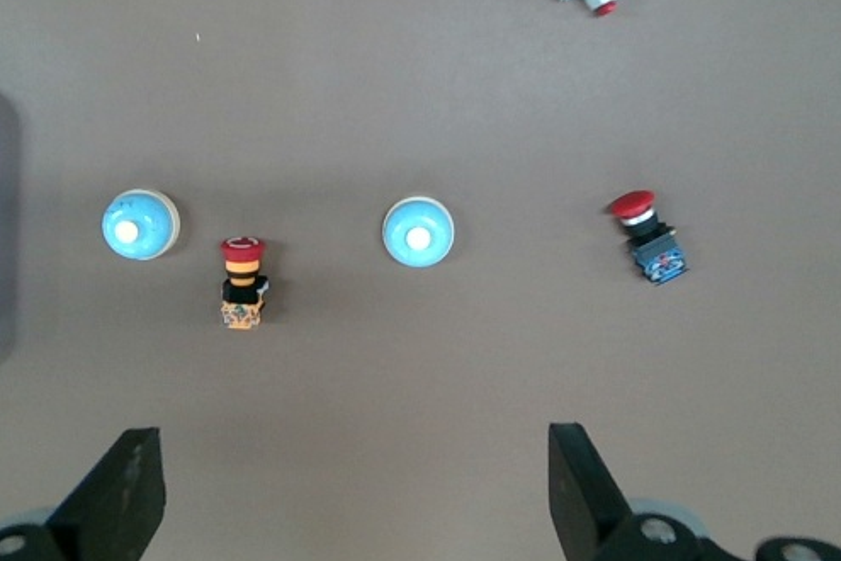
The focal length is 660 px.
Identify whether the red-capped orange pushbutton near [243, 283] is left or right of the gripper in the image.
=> Left
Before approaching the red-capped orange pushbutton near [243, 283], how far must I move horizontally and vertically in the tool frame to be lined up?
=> Left: 12.2 centimeters, down: 6.3 centimeters
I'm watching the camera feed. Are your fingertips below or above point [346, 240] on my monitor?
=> Below
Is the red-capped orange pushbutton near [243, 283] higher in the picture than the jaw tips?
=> Yes
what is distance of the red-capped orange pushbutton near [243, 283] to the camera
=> 58.1 centimeters
